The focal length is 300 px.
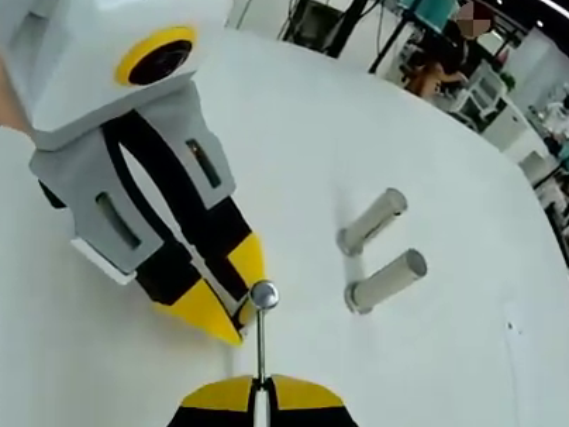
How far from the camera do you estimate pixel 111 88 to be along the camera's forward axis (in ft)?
0.245

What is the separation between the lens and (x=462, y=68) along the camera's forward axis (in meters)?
1.811

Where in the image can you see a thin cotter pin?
(259, 344)

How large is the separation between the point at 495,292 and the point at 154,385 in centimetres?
38.3

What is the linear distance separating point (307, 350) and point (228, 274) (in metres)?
0.079

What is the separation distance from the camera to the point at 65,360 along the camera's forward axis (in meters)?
0.115

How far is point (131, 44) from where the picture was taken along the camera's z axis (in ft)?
0.200

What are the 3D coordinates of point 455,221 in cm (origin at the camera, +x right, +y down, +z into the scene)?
(22.1, 0.5, 33.9)

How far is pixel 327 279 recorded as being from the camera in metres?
0.212

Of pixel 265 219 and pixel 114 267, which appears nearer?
pixel 114 267

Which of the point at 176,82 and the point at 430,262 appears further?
the point at 430,262

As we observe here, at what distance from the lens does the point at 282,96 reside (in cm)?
33.7

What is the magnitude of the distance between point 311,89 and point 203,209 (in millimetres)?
305

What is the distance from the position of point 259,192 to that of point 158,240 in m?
0.129

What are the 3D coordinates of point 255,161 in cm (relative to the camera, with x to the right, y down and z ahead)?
(-2.4, -4.5, 25.4)

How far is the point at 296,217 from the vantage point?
0.235m

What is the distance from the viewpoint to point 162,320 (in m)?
0.152

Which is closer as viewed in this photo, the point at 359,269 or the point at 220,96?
the point at 359,269
